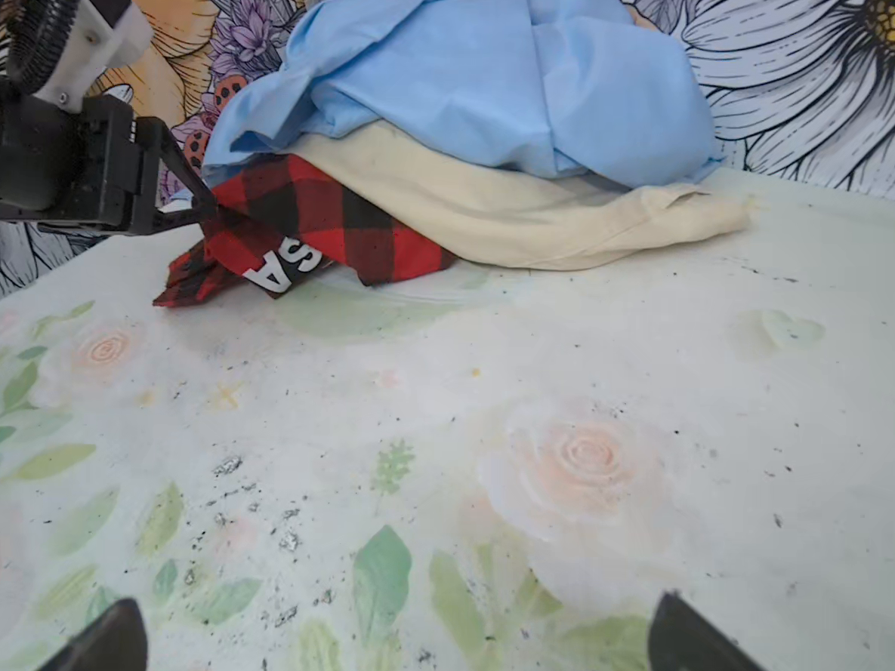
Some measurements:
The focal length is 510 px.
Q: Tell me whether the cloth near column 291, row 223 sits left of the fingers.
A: yes
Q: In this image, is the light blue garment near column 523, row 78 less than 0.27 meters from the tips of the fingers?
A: no
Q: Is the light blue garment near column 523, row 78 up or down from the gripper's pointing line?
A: up
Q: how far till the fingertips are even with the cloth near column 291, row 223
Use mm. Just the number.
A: 343
